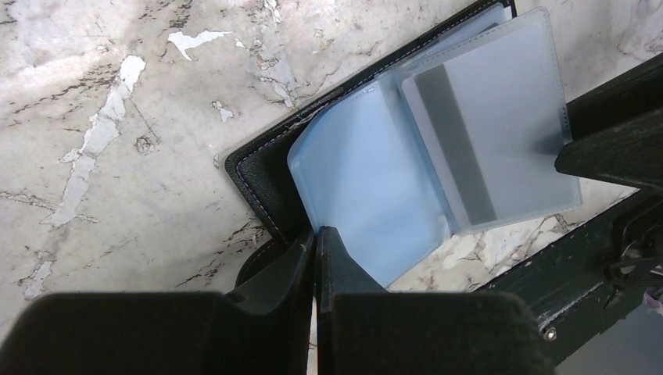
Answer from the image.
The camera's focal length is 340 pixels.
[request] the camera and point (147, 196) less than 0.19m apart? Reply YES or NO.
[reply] YES
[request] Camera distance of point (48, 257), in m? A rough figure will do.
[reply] 0.12
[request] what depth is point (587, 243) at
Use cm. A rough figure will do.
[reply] 26
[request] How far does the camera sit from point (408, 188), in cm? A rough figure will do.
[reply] 16
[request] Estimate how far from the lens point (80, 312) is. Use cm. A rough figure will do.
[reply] 3
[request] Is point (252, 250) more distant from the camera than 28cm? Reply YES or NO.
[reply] NO
